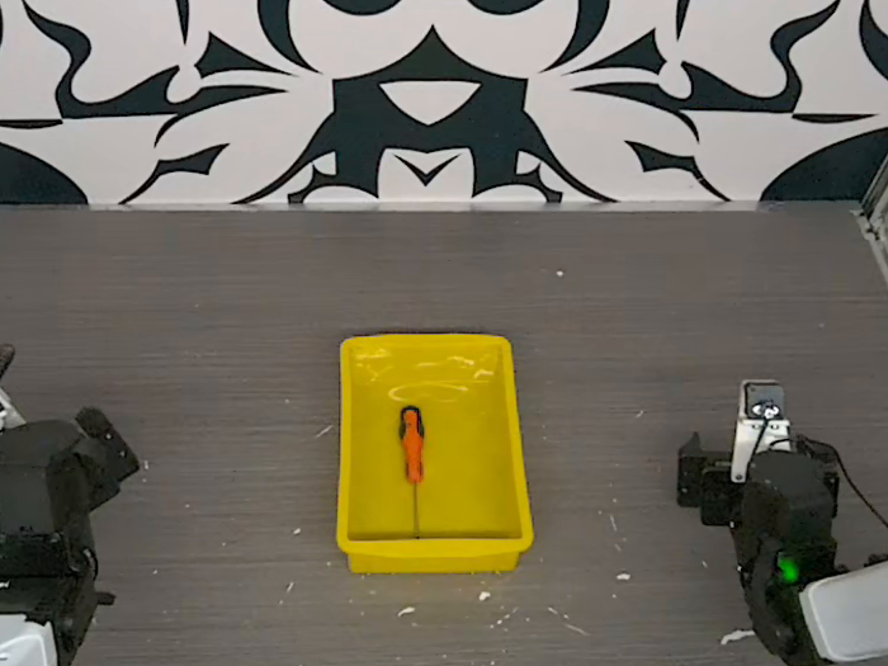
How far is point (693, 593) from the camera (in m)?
0.914
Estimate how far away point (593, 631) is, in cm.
88.7
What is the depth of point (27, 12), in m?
1.063
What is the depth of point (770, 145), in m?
1.212
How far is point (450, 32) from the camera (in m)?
1.092
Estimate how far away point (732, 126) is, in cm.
119.2
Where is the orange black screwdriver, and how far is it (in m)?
(411, 423), 1.001 m
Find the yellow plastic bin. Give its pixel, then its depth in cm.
(472, 518), 96.7 cm
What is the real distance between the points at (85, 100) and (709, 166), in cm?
78.6
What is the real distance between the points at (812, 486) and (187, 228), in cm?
80.5
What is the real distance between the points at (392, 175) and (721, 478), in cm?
57.2
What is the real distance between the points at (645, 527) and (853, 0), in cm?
62.2
